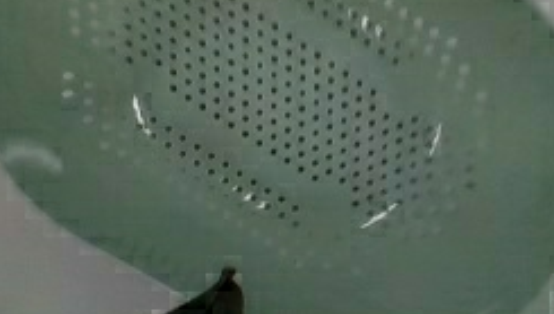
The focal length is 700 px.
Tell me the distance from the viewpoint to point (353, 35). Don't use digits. Twenty-nine centimetres.
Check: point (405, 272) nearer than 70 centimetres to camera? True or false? True.
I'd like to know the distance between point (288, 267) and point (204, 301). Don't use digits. Sixteen centimetres.
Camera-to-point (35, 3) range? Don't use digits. Twenty-seven centimetres.
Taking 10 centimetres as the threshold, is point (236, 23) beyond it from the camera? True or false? True.
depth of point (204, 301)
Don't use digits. Fourteen centimetres.
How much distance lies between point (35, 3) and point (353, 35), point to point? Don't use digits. Thirteen centimetres.
